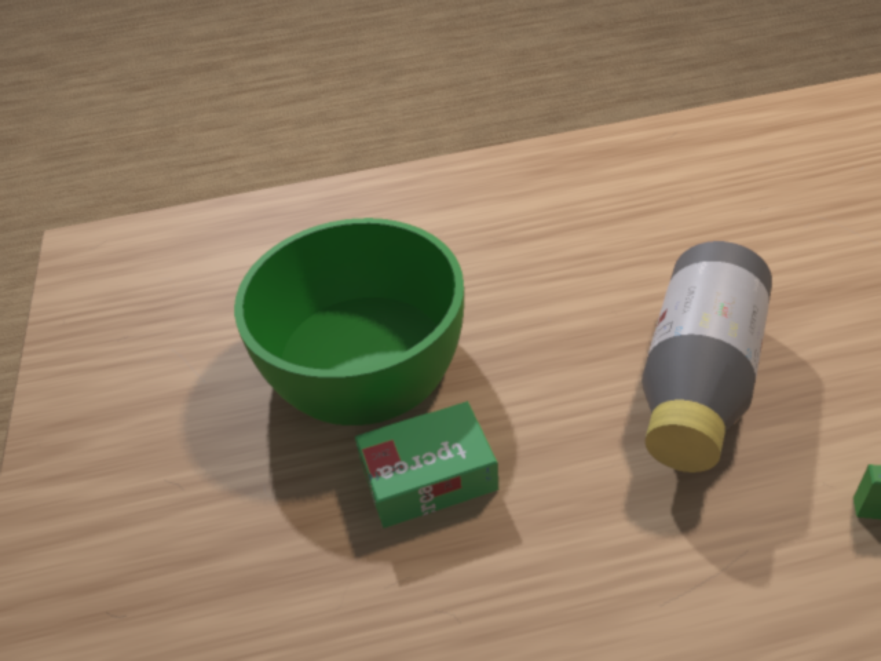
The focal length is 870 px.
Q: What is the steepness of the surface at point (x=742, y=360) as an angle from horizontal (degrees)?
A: 44°.
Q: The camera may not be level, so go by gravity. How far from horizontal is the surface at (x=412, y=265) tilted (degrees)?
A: 79°.
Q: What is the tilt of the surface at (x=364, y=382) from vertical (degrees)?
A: 2°.
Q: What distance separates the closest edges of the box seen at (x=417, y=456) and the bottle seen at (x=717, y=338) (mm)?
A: 61 mm.
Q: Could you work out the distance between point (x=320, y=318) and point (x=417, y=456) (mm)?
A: 117 mm.
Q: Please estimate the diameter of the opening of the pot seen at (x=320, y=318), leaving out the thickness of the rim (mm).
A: 98 mm.
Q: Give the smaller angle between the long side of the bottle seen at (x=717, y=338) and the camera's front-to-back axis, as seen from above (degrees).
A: 26°.
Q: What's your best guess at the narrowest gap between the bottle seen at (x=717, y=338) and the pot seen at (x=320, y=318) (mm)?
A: 84 mm.
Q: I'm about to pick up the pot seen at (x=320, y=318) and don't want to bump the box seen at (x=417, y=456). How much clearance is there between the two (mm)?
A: 11 mm.
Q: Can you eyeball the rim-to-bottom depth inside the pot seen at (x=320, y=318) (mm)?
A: 43 mm.
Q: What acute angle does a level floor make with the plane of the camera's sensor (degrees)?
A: 45°.
